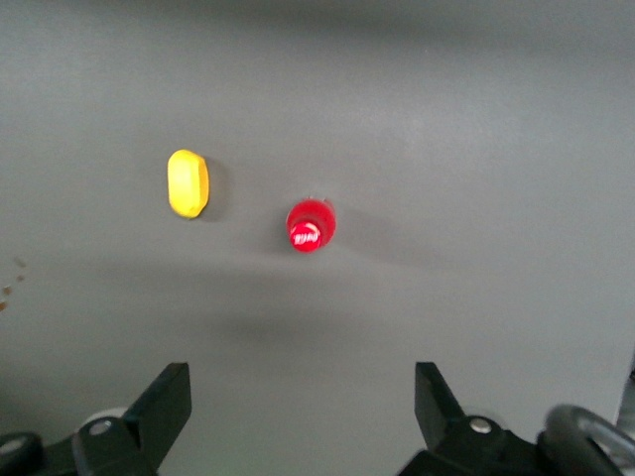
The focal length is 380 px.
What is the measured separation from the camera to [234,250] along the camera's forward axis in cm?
50.7

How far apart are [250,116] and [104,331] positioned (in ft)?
1.17

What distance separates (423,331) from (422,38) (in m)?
0.38

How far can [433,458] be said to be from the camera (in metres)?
0.08

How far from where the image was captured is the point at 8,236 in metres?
0.51

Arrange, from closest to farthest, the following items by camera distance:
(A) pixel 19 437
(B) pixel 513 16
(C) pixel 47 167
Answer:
(A) pixel 19 437 → (B) pixel 513 16 → (C) pixel 47 167

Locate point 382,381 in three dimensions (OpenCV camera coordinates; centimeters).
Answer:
(8.4, 20.0, 53.3)

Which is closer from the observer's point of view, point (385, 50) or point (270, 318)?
point (385, 50)

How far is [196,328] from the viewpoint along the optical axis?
0.52 meters

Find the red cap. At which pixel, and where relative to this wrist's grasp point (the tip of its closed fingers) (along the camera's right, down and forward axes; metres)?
[310,224], offset (0.000, -0.065, 0.166)

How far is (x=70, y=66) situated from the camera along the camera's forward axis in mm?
473

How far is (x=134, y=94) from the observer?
0.48 meters

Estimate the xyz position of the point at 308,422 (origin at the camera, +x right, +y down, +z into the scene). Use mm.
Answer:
(-20, 264, 545)

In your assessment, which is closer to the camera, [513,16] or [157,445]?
[157,445]

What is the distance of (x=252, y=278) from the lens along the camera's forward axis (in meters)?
0.51

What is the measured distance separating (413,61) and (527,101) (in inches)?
5.95

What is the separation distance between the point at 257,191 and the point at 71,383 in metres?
0.39

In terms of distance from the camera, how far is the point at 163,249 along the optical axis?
508mm
